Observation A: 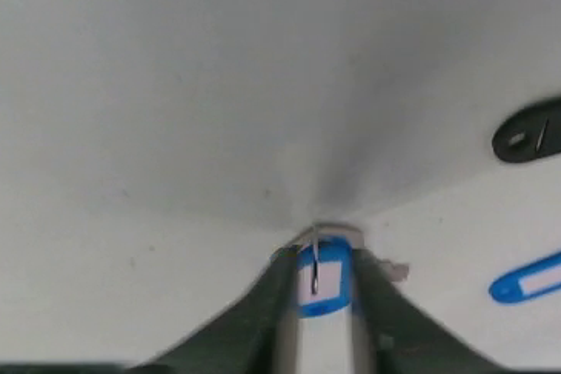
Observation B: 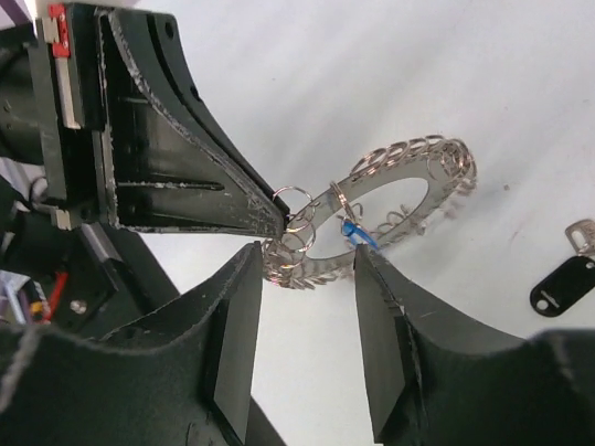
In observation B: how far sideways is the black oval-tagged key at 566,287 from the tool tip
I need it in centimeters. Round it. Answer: Right: 16 centimetres
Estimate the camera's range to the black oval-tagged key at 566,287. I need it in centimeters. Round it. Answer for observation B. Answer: 27 centimetres
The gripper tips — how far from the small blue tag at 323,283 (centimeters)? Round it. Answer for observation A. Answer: 3 centimetres
